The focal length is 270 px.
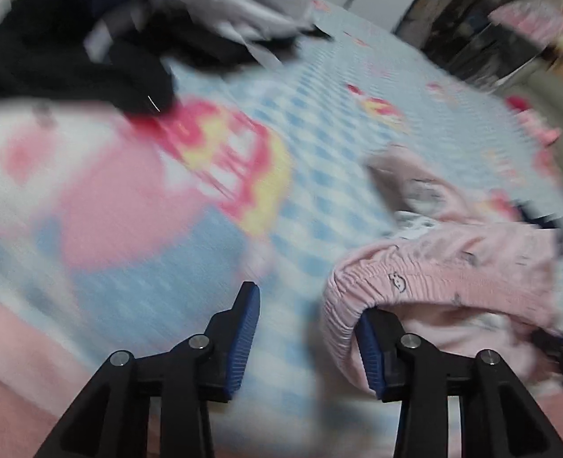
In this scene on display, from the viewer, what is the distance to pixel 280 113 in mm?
232

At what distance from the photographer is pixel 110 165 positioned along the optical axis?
0.092 meters

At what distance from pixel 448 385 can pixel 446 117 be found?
2.352 ft

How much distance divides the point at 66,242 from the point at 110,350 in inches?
1.46

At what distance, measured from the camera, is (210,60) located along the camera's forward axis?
0.238m

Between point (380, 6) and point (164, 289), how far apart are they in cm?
214.9

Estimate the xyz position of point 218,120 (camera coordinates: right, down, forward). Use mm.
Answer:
(-47, -77, 185)

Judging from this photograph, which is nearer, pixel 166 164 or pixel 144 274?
pixel 144 274

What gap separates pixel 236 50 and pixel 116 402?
29.3cm

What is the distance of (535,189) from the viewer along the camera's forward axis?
53.6 centimetres

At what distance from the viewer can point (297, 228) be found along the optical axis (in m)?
0.166

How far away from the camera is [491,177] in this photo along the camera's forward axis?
1.548 ft

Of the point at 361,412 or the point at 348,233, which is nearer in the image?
the point at 361,412

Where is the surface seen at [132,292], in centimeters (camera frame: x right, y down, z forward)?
(-4.8, 2.0, 7.8)

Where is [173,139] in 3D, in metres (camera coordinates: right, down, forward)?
(-0.072, -0.057, 0.164)

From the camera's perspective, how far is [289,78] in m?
0.286

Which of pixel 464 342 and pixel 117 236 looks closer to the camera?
pixel 117 236

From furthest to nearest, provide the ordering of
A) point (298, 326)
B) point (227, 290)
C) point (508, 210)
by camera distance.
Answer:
point (508, 210), point (298, 326), point (227, 290)

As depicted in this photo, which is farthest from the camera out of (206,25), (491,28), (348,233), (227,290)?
(491,28)

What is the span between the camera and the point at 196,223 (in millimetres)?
105

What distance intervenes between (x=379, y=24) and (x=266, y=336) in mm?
2141

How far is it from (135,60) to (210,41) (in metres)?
0.079

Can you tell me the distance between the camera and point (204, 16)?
0.723 ft
